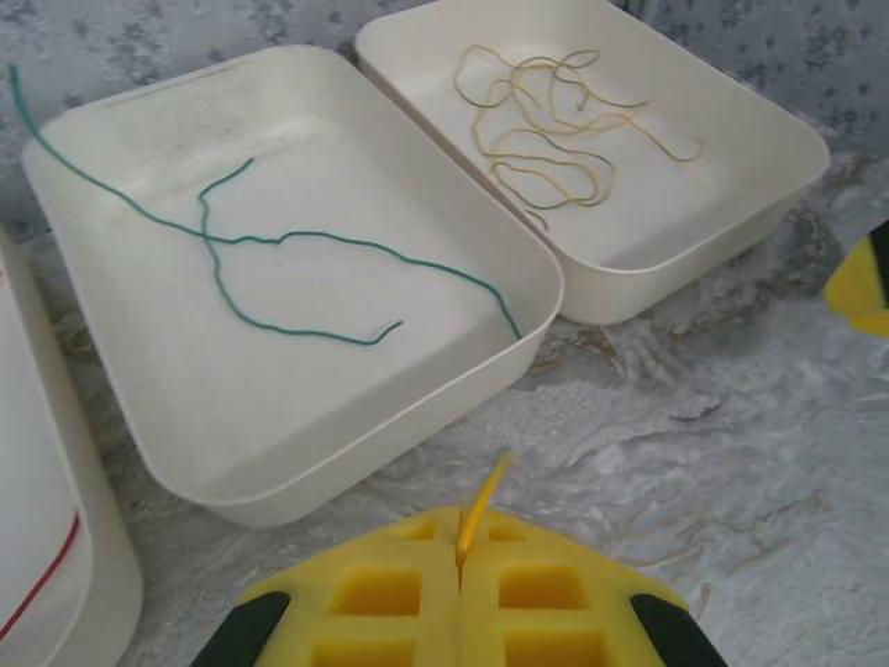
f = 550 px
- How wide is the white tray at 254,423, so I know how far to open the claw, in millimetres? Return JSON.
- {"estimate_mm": 252}
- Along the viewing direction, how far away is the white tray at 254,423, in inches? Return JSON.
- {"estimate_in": 13.8}
